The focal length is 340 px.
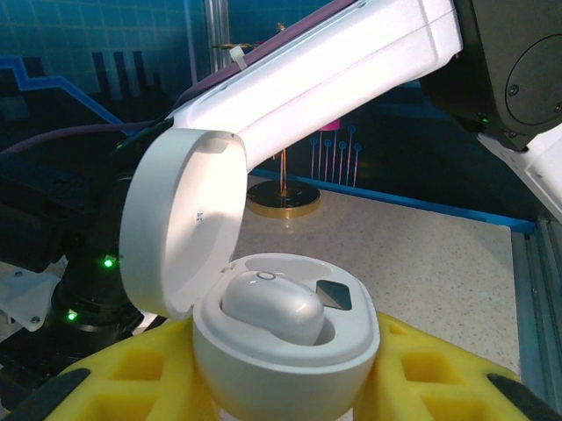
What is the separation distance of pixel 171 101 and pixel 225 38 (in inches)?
8.32

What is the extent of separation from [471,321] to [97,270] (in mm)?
406

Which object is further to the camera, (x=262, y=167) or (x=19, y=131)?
(x=262, y=167)

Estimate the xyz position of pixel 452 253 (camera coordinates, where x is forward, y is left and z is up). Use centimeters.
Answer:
(54.1, -27.3, -6.9)

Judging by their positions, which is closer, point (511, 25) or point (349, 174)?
point (511, 25)

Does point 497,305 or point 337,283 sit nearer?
point 337,283

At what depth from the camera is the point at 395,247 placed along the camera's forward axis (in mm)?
558

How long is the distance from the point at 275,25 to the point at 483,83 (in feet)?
2.199

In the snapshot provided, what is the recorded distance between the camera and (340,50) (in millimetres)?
196

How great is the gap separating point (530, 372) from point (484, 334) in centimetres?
5.2

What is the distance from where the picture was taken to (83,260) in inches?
9.25

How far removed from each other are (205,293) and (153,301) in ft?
0.054

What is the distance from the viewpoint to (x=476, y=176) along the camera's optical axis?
2.199 feet

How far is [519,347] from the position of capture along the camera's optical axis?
0.373 m

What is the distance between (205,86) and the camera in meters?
0.215

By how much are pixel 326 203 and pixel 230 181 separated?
2.059 feet

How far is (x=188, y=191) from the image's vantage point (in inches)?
3.21

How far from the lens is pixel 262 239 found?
1.935 feet

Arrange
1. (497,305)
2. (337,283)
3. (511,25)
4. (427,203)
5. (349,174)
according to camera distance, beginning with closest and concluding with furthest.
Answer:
(337,283), (511,25), (497,305), (427,203), (349,174)

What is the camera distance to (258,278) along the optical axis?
0.241 feet

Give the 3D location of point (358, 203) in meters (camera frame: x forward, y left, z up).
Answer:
(0.713, -0.162, 0.013)

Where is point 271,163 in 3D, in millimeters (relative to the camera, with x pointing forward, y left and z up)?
(875, 23, 119)

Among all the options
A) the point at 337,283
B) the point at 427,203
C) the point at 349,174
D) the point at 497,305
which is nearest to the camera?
the point at 337,283
